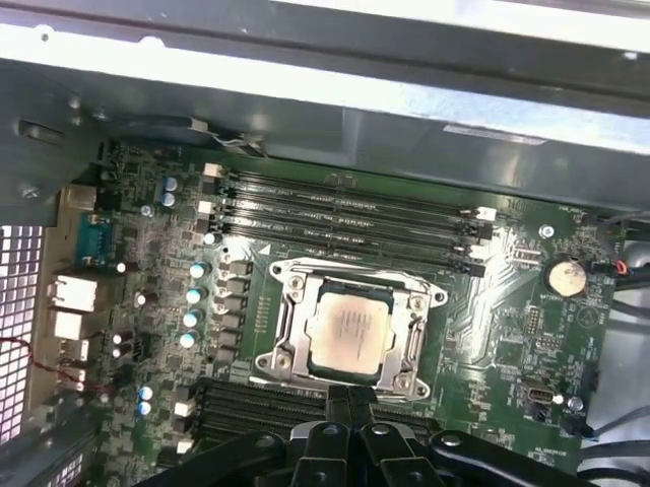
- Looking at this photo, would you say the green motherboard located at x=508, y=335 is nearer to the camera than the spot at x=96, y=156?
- no
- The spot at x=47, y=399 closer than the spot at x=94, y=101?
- no
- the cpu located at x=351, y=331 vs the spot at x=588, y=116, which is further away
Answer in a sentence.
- Looking at the cpu located at x=351, y=331 and the spot at x=588, y=116, the one further back is the cpu located at x=351, y=331.
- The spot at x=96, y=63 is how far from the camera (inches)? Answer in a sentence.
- The camera is separated from the spot at x=96, y=63 by 3.4 inches.
